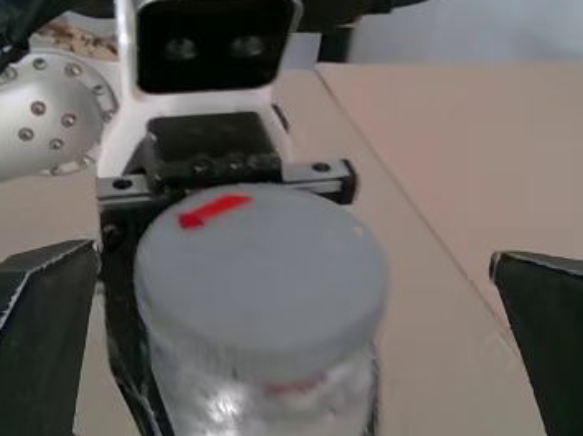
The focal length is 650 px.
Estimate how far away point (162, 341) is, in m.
0.116
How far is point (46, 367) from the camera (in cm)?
7.8
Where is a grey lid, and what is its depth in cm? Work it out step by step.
Pixel: (269, 292)
Opposite edges: (135, 282), (387, 282)
Apparent span = 387 - 135 = 252 px
True span ≈ 4.6 cm
Distance = focal length × true span / apparent span = 650 × 4.6 / 252 = 11.9 cm
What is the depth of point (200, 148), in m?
0.184
